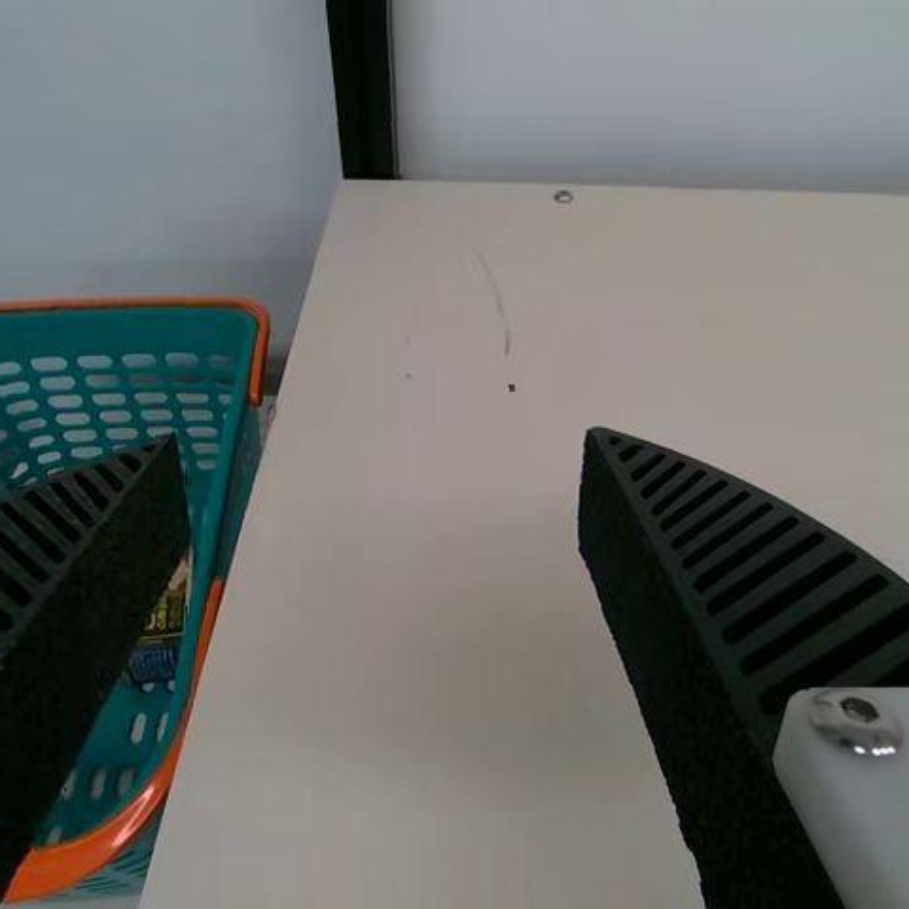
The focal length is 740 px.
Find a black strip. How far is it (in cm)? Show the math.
Pixel: (375, 146)
Edge pixels: (335, 91), (392, 88)
Size in the image = sqrt((392 - 335)^2 + (91 - 88)^2) = 57 px
Physical size ≈ 4.0 cm
Depth = focal length * physical size / size in the image = 740 * 4.0 / 57 = 51.9 cm
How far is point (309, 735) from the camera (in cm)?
28.4
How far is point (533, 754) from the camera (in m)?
0.279
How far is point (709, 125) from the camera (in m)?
0.558
